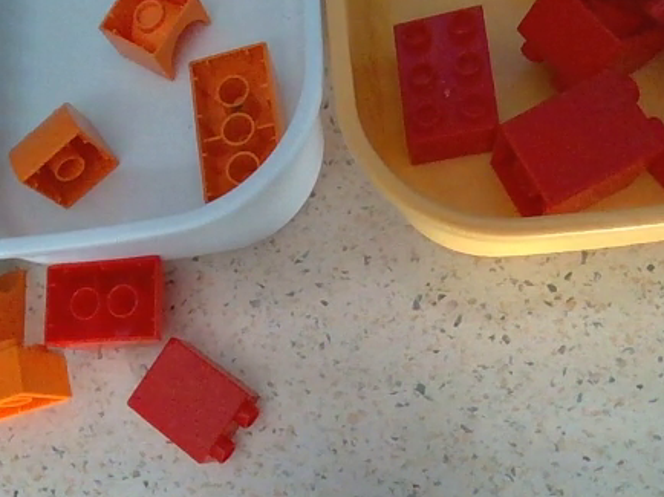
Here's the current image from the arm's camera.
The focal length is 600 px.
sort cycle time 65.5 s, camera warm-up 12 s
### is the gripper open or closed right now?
Can't tell, no gripper fingers are visible in this frame.

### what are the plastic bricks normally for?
Building toy models

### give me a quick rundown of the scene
Two plastic tubs sit on a pale speckled surface, a whitish-blue one holding orange toy bricks and a yellow one holding red toy bricks. More red and orange bricks lie loose on the surface outside the tubs.

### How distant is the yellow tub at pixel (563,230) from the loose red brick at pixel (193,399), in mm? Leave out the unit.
137

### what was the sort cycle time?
65.5 s

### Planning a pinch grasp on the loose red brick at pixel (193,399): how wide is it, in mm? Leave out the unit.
41

